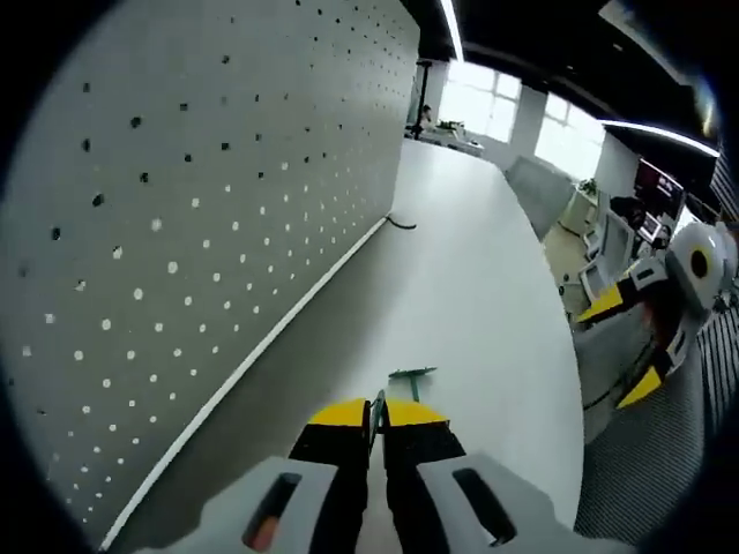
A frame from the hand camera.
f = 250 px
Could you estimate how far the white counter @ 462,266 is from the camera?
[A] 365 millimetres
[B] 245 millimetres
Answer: A
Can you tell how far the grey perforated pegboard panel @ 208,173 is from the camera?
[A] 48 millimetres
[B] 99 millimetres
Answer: B
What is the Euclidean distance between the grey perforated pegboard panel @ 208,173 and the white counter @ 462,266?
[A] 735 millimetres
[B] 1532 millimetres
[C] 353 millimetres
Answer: C
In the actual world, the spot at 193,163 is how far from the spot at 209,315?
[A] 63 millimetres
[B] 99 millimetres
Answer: B
